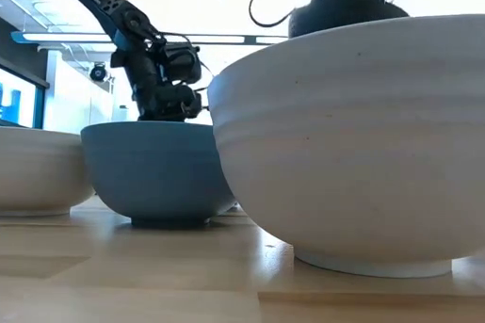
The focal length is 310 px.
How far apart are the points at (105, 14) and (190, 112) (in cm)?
20.7
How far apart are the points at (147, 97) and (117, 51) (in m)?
0.097
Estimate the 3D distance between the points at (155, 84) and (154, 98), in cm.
8.5
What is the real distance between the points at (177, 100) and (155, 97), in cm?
3.1
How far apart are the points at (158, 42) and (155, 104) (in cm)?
14.4
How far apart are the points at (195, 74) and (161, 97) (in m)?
0.162
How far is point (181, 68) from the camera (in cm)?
55.2
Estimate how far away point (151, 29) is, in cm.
51.6
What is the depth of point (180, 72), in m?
0.557
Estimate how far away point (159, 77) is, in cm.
52.5
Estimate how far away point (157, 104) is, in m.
0.438
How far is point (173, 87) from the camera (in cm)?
44.9
